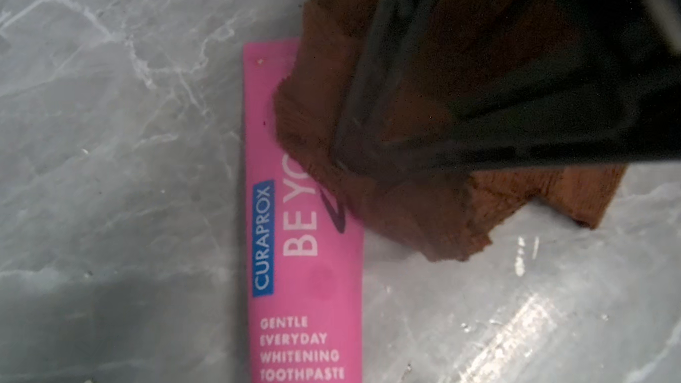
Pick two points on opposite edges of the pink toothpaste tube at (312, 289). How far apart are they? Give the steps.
Actual span ≈ 3.2 cm
Edge pixels: (249, 291), (361, 289)
Span in the image = √((361 − 249)² + (291 − 289)²) = 112 px
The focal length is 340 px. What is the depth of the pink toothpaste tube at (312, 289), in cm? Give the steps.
Depth = focal length × actual span / span in the image = 340 × 3.2 / 112 = 9.7 cm
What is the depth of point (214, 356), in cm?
10.9
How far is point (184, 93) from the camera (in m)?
0.126
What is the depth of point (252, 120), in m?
0.104
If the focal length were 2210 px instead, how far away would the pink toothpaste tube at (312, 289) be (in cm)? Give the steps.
Depth = focal length × actual span / span in the image = 2210 × 3.2 / 112 = 63.1 cm
